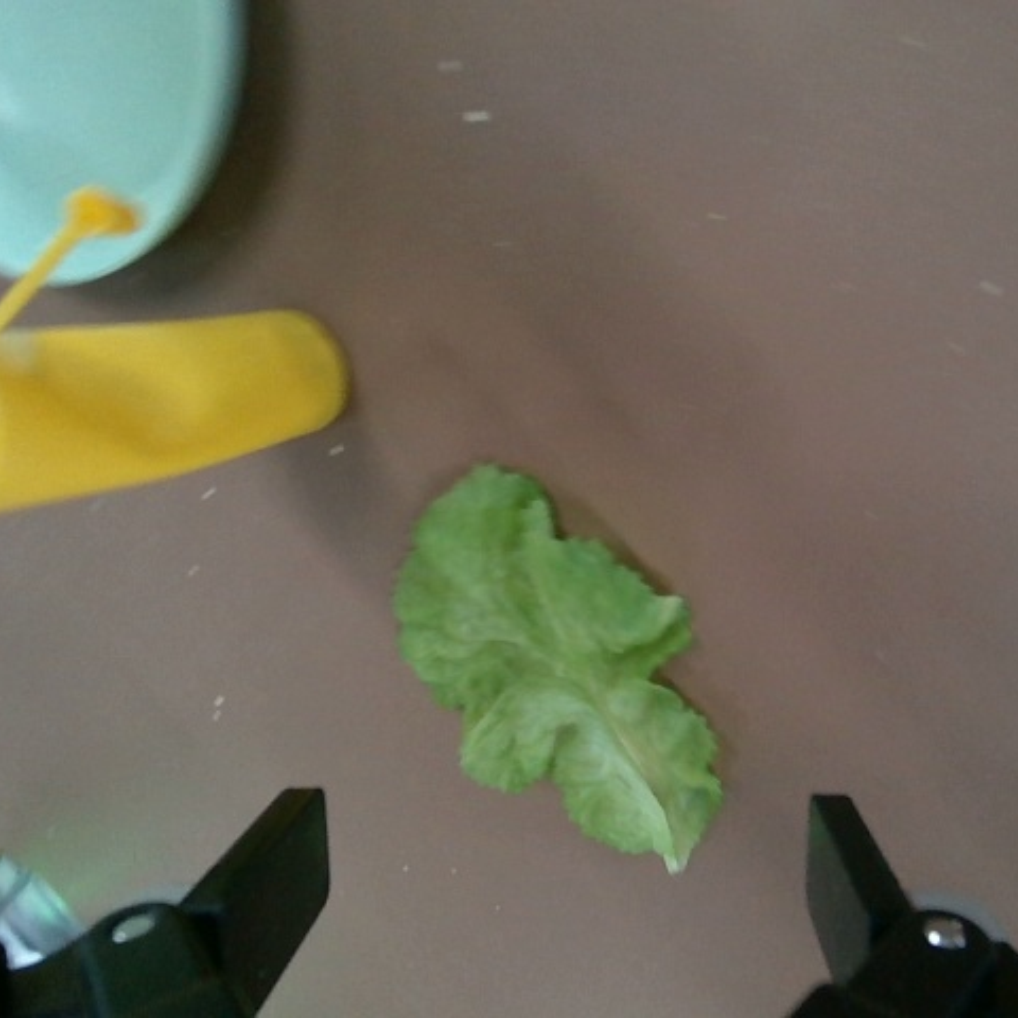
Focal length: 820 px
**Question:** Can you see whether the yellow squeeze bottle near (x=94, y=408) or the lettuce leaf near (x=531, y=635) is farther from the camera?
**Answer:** The lettuce leaf.

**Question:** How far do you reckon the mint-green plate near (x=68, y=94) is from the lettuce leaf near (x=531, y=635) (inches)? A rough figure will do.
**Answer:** About 11 in.

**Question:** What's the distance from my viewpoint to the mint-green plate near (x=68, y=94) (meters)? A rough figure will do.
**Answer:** About 0.31 m.

